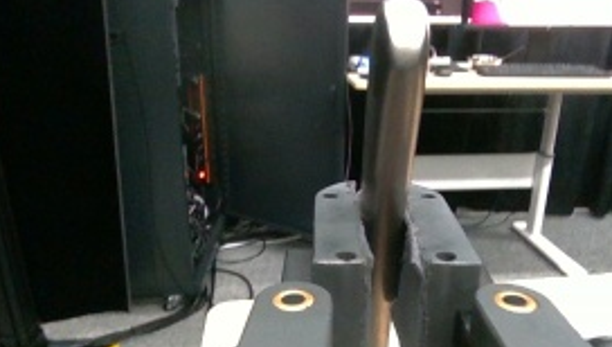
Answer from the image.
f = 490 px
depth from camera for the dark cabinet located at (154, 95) 1.349m
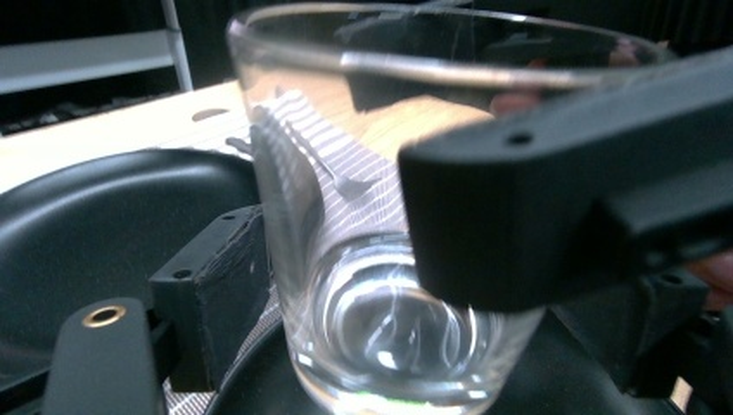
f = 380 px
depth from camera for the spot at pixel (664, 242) 0.037m
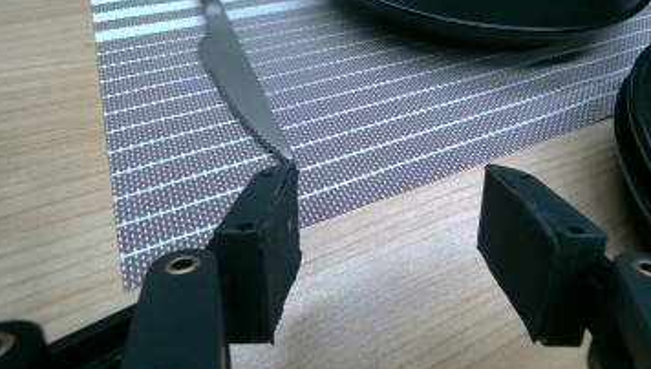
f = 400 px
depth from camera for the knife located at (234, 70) 0.195m
